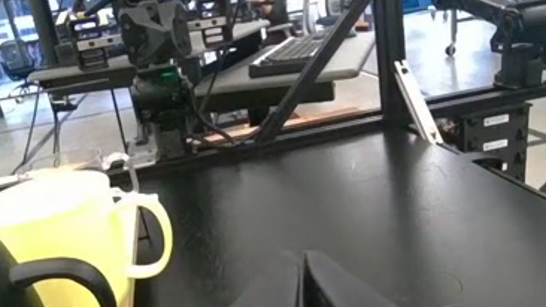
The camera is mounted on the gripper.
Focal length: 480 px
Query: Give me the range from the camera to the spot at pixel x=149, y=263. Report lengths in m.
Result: 0.481 meters
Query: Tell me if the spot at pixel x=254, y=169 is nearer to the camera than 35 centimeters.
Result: no
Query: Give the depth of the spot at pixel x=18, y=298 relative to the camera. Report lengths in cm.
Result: 21.0 centimeters
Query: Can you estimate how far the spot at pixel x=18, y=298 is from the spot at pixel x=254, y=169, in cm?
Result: 49.4 centimeters
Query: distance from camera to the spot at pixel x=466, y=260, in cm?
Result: 40.2 centimeters
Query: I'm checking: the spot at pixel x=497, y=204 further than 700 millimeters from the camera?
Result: no
